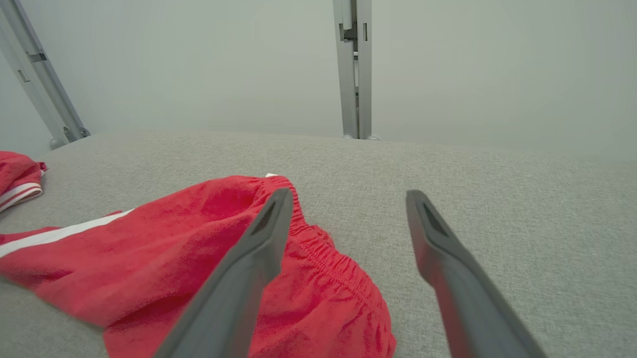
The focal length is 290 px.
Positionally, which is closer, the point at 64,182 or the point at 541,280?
the point at 541,280

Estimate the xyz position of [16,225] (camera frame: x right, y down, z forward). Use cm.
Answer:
(-34.1, 5.2, 33.4)

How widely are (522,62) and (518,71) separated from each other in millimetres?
17

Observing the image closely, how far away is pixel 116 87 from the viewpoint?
2.975 feet

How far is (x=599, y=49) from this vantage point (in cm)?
47.8

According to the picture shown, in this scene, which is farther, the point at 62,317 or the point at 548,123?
the point at 548,123

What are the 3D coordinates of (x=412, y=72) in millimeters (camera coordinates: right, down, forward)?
(207, -235, 614)

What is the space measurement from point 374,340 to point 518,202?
0.20m

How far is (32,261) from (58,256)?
0.02 meters

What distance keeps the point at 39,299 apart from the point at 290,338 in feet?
0.75

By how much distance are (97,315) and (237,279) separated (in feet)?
0.63

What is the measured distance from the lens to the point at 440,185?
303 millimetres

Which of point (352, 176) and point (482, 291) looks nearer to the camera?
point (482, 291)

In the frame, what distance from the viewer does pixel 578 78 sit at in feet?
1.68

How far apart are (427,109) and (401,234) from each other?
0.48 meters

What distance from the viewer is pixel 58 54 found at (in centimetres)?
90.2

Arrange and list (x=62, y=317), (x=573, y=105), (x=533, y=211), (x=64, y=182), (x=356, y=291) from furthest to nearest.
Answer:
(x=573, y=105) > (x=64, y=182) > (x=533, y=211) > (x=62, y=317) > (x=356, y=291)

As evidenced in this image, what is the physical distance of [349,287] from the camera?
19.1 centimetres

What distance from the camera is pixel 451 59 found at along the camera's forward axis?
573 mm

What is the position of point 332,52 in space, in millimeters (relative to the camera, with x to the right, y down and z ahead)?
(32, -290, 655)

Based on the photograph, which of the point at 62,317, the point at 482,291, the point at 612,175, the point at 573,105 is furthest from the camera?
the point at 573,105

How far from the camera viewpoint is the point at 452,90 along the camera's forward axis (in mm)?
604

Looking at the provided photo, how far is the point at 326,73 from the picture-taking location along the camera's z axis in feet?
2.25
